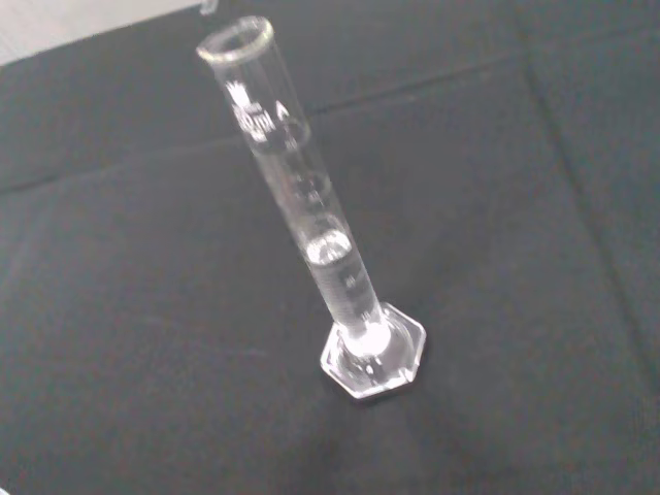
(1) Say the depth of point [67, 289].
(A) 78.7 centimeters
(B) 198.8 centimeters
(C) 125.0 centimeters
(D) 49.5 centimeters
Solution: (D) 49.5 centimeters
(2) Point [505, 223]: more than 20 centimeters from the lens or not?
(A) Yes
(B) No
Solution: (A) Yes
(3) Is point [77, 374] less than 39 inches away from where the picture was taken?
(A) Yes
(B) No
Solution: (A) Yes
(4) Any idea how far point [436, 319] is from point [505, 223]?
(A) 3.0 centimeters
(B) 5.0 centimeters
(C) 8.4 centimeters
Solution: (C) 8.4 centimeters
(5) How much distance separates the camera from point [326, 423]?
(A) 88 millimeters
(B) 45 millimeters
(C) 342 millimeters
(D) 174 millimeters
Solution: (C) 342 millimeters
